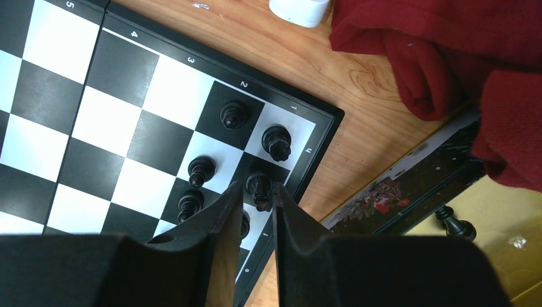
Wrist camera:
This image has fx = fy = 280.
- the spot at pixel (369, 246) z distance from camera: 0.03 m
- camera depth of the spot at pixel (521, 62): 0.11 m
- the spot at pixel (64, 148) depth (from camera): 0.16 m
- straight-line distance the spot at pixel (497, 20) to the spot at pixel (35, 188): 0.25 m
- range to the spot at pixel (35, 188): 0.16 m
